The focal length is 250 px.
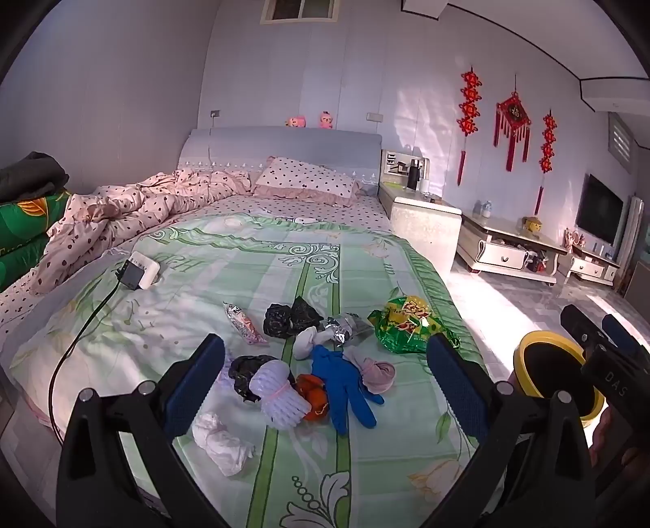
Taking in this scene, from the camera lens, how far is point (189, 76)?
70.68 inches

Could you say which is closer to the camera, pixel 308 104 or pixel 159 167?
pixel 159 167

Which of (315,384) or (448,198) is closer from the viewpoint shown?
(315,384)

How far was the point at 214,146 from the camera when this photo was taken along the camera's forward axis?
2108 mm

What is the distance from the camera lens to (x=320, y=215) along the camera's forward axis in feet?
4.85

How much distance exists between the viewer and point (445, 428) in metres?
0.25

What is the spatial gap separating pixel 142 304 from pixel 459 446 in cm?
62.7

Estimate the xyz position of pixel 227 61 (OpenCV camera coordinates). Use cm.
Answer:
(-111.3, -229.0, 195.7)

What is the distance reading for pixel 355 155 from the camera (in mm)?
2065

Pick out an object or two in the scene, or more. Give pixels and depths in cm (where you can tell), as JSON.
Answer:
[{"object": "crumpled white tissue", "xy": [222, 441], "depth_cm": 19.9}, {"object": "green snack bag", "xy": [406, 323], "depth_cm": 38.5}, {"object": "bed", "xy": [366, 260], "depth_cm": 74.6}, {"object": "black bag", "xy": [295, 319], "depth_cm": 45.7}, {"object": "pink-and-white wrapper", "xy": [244, 325], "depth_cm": 43.3}, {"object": "pink band", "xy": [278, 392]}]

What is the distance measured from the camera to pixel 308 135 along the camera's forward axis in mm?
2118

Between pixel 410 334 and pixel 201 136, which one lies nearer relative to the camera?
pixel 410 334

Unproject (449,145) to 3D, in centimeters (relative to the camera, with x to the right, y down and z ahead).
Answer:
(129.5, -123.8, 217.5)

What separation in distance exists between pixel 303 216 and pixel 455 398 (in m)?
1.42

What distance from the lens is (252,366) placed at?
29.1 cm

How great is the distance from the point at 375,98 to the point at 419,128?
530 millimetres

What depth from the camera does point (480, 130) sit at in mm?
2038

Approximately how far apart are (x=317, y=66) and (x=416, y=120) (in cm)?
116.7
